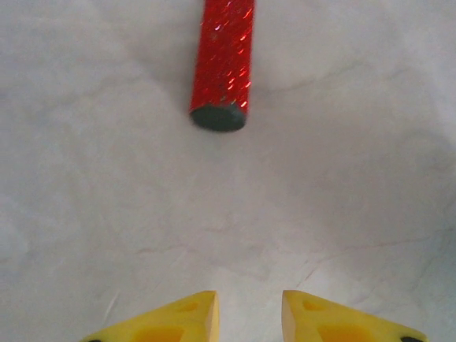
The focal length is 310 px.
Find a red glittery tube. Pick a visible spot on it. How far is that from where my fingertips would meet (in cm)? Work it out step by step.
Where the fingertips would meet: pixel (250, 307), depth ≈ 9.3 cm
Red glittery tube: pixel (219, 104), depth ≈ 19.1 cm
Ahead = object depth - fingertip depth = 19.1 - 9.3 = 9.8 cm
Right of the fingertips ≈ -1.8 cm
Down from the fingertips ≈ -8.8 cm
Straight-line distance = sqrt(ahead^2 + right^2 + down^2) = sqrt(9.8^2 + (-1.8)^2 + (-8.8)^2) = 13.3 cm
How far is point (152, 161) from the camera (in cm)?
20.2
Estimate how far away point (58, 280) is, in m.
0.17
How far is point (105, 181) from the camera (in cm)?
18.8
